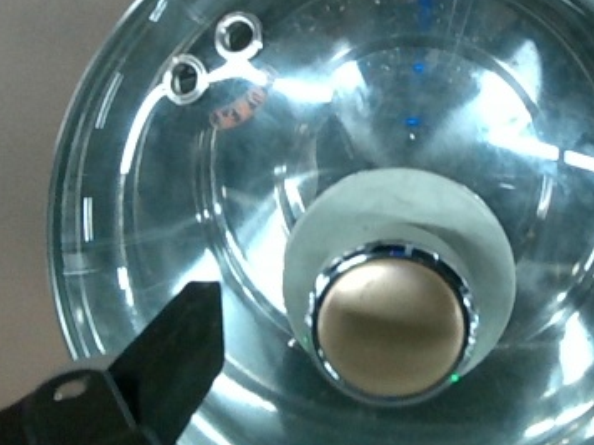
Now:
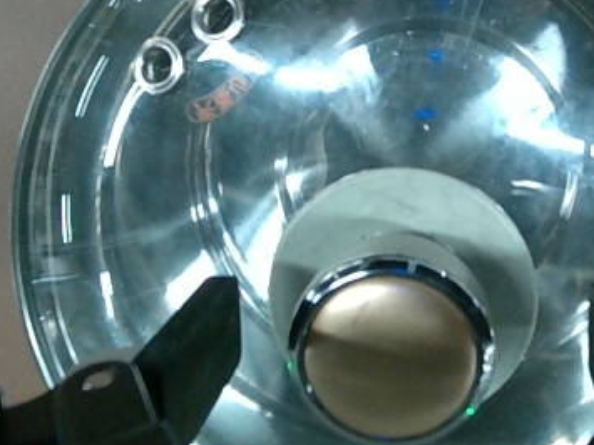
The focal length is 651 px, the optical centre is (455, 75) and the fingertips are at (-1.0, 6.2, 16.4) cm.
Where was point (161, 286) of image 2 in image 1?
[172, 280]
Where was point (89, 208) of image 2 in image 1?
[112, 208]
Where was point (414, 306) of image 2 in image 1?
[412, 283]
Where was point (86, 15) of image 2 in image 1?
[117, 36]
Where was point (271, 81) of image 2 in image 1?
[285, 93]
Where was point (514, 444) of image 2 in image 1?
[493, 423]
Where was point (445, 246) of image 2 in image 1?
[437, 235]
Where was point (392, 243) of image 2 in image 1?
[391, 231]
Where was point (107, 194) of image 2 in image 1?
[128, 196]
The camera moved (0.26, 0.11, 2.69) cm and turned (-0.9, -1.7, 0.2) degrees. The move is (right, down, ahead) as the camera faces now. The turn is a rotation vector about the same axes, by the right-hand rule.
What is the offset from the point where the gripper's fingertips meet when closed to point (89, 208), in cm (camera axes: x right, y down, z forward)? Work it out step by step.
Match in image 1: (112, 208)
Lens distortion: small
Without the rotation = (112, 208) rotated by (0.9, 1.7, -0.2) degrees = (138, 197)
Parallax in x = 138 - 89 = 49 px
Pixels from centre = 138 - 455 = -317 px
Depth = (focal length * move right - pixels from centre * move ahead) / parallax = (651 * 0.26 - (-317) * 2.69) / 49 = (169.26 - (-852.73)) / 49 = 1021.99 / 49 = 20.9 cm
Right of the camera = (x - centre x) * depth / focal length = (89 - 455) * 20.9 / 651 = -11.8 cm
Down from the camera = (y - centre y) * depth / focal length = (208 - 75) * 20.9 / 651 = 4.3 cm
Offset = (right, down, depth) - fingertips = (-11.8, 4.3, 20.9) - (-1.0, 6.2, 16.4) = (-10.8, -1.9, 4.5) cm
Between the fingers? no
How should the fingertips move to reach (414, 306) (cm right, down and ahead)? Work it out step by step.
Match in image 1: (412, 283)
Lens distortion: small
Without the rotation = (412, 283) rotated by (0.9, 1.7, -0.2) degrees = (432, 272)
Parallax in y = 272 - 306 = -34 px
Pixels from centre = 272 - 75 = 197 px
Depth = (focal length * move down - pixels from centre * move ahead) / parallax = (651 * 0.11 - 197 * 2.69) / (-34) = (71.61 - 529.93) / (-34) = -458.32 / (-34) = 13.5 cm
Right of the camera = (x - centre x) * depth / focal length = (414 - 455) * 13.5 / 651 = -0.9 cm
Down from the camera = (y - centre y) * depth / focal length = (306 - 75) * 13.5 / 651 = 4.8 cm
Offset = (right, down, depth) - fingertips = (-0.9, 4.8, 13.5) - (-1.0, 6.2, 16.4) = (0.1, -1.4, -2.9) cm
Between the fingers? maybe
